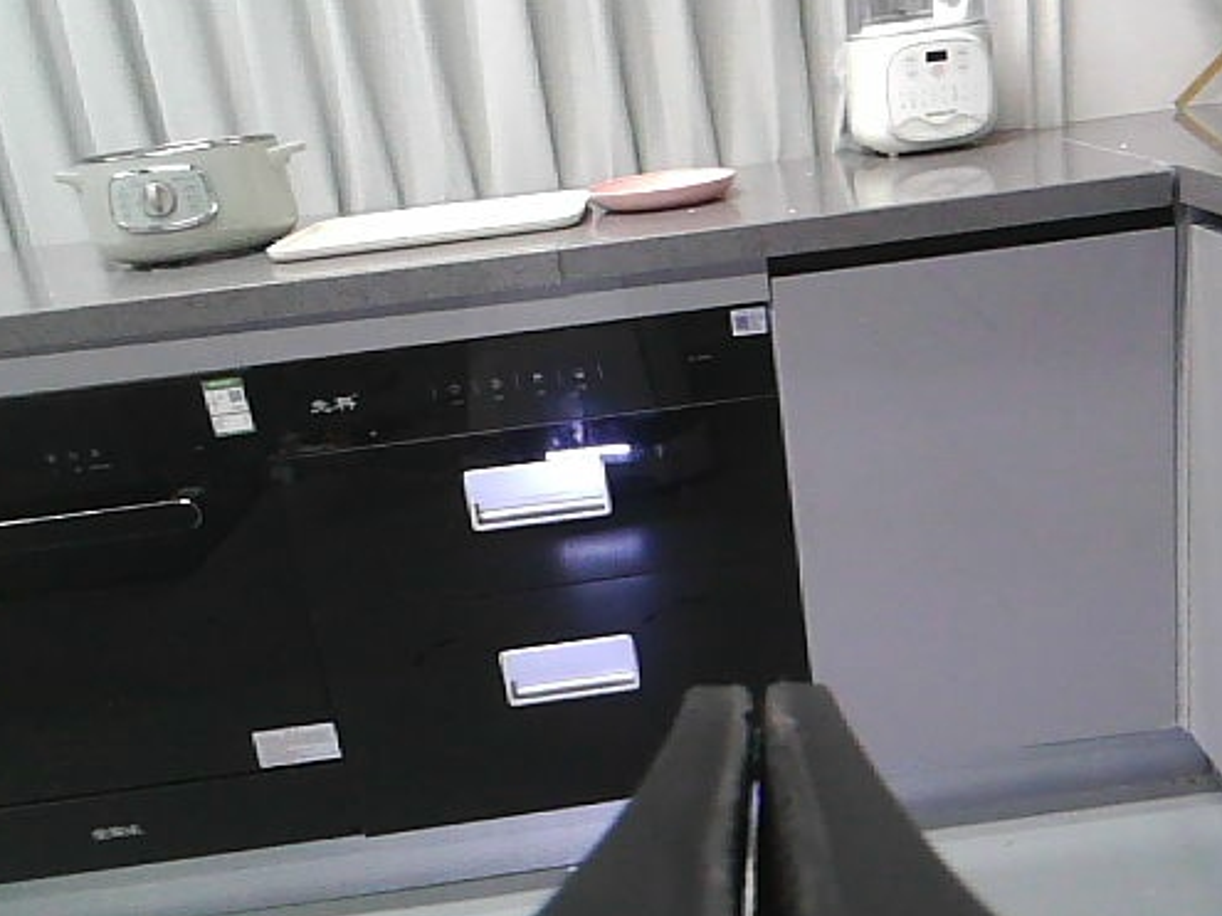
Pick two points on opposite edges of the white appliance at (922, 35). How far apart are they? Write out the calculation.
Real size ≈ 19.5 cm
Edges: (850, 35), (988, 35)
Apparent size = 988 - 850 = 138 px
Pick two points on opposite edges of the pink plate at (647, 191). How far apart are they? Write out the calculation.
Real size ≈ 17.3 cm
Edges: (593, 197), (731, 182)
Apparent size = √((731 - 593)² + (197 - 182)²) = 139 px
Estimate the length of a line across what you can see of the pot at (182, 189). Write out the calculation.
Real size ≈ 13.0 cm
Edges: (176, 145), (193, 255)
Apparent size = √((193 - 176)² + (255 - 145)²) = 111 px
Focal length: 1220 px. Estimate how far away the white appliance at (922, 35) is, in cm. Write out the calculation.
Distance = focal length · real size / apparent size = 1220 · 19.5 / 138 = 172.4 cm
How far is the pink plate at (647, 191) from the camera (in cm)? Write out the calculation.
Distance = focal length · real size / apparent size = 1220 · 17.3 / 139 = 151.8 cm
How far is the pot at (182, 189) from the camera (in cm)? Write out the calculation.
Distance = focal length · real size / apparent size = 1220 · 13.0 / 111 = 142.9 cm
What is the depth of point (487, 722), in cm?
154.6
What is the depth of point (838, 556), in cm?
149.4
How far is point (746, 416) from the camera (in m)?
1.430
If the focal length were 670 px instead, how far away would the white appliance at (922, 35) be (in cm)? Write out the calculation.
Distance = focal length · real size / apparent size = 670 · 19.5 / 138 = 94.7 cm
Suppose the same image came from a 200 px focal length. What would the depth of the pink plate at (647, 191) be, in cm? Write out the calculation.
Distance = focal length · real size / apparent size = 200 · 17.3 / 139 = 24.9 cm
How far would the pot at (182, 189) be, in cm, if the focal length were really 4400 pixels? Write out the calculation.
Distance = focal length · real size / apparent size = 4400 · 13.0 / 111 = 515.3 cm
